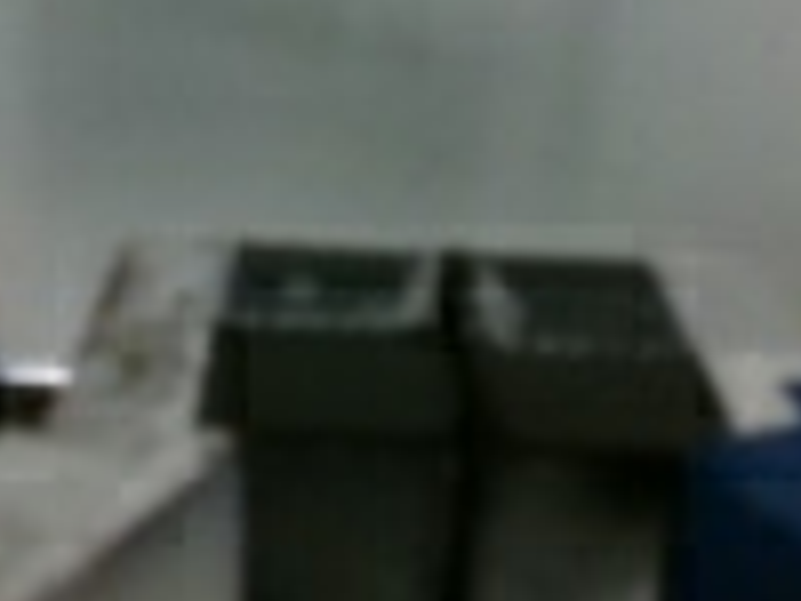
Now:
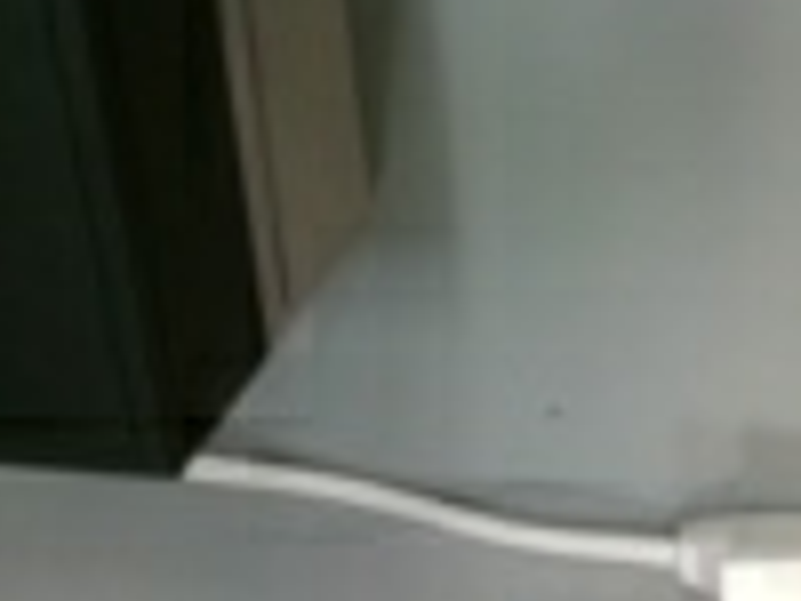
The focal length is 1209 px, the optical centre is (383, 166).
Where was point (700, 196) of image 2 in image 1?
out of view
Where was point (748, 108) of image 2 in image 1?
out of view
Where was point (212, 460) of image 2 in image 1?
out of view
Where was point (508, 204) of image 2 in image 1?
out of view
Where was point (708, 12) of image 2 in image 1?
out of view
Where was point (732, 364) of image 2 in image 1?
out of view
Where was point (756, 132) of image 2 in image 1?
out of view
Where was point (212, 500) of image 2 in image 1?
out of view
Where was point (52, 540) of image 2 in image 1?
out of view
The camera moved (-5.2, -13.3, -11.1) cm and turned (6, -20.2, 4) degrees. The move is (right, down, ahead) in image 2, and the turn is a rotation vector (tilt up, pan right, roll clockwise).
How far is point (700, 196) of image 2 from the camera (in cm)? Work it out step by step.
Same point in image 1: out of view, so can't triangulate
Depth by eye ≈ 28.3 cm
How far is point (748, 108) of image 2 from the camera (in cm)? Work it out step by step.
Same point in image 1: out of view, so can't triangulate
Depth by eye ≈ 27.3 cm
